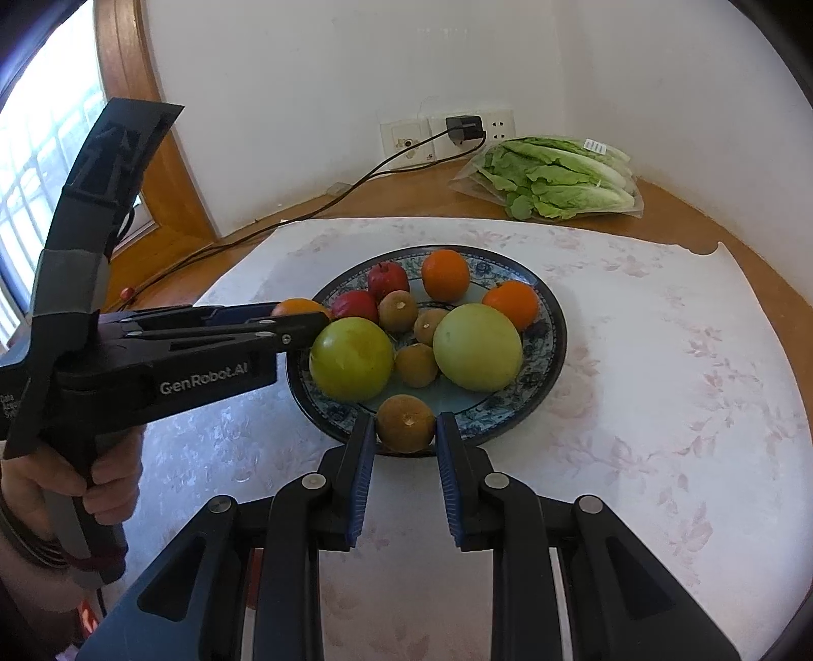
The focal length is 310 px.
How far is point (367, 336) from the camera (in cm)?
15.5
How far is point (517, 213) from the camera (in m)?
0.308
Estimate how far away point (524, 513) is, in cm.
6.3
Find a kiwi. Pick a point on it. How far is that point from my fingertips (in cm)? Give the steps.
Where the fingertips would meet: at (409, 426), depth ≈ 12.9 cm
Kiwi: at (406, 422), depth ≈ 11.3 cm
Forward = object depth - fingertip depth = 11.3 - 12.9 = -1.6 cm
Right of the fingertips ≈ -0.1 cm
Down from the fingertips ≈ -0.6 cm
Distance = sqrt(forward^2 + right^2 + down^2) = sqrt((-1.6)^2 + (-0.1)^2 + (-0.6)^2) = 1.7 cm
